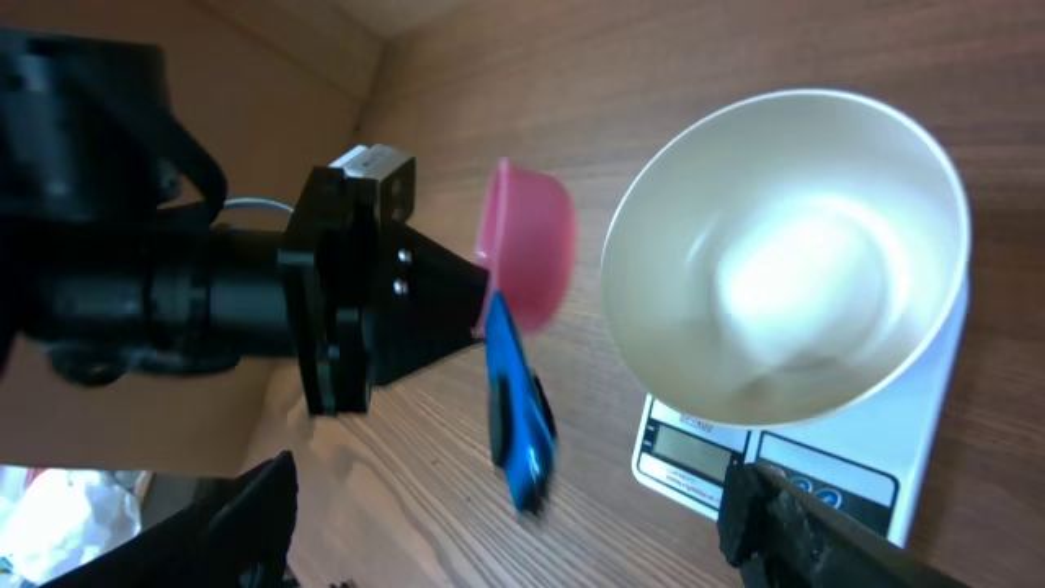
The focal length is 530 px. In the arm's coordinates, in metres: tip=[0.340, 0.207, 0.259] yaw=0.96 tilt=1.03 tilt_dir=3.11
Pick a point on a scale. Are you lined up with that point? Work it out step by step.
Scale: pixel (851, 456)
Spot straight below the gripper: (851, 493)
Offset right in the image ~ 0.005 m
Offset up in the image ~ 0.018 m
Image right, in the arm's axes = (cos(yaw), sin(yaw)) = (cos(0.96), sin(0.96)) = (0.574, 0.819)
Image up, in the arm's axes = (-sin(yaw), cos(yaw)) = (-0.819, 0.574)
Move = offset right * image right + offset up * image up = 0.005 * (0.574, 0.819) + 0.018 * (-0.819, 0.574) = (-0.012, 0.014) m
Goal = tip + move = (0.340, 0.207) + (-0.012, 0.014) = (0.328, 0.221) m
Distance to move = sqrt((-0.012)**2 + 0.014**2) = 0.018 m
Lined up (within 0.02 m)? 0.018 < 0.02, so yes
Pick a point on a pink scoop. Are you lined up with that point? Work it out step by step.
Pink scoop: pixel (528, 226)
Spot straight below the gripper: (851, 493)
Offset right in the image ~ -0.061 m
Offset up in the image ~ 0.104 m
Image right, in the arm's axes = (cos(yaw), sin(yaw)) = (cos(0.96), sin(0.96)) = (0.574, 0.819)
Image up, in the arm's axes = (-sin(yaw), cos(yaw)) = (-0.819, 0.574)
Move = offset right * image right + offset up * image up = -0.061 * (0.574, 0.819) + 0.104 * (-0.819, 0.574) = (-0.120, 0.010) m
Goal = tip + move = (0.340, 0.207) + (-0.120, 0.010) = (0.220, 0.217) m
Distance to move = sqrt((-0.120)**2 + 0.010**2) = 0.120 m
Lined up (within 0.02 m)? 0.120 >= 0.02, so no
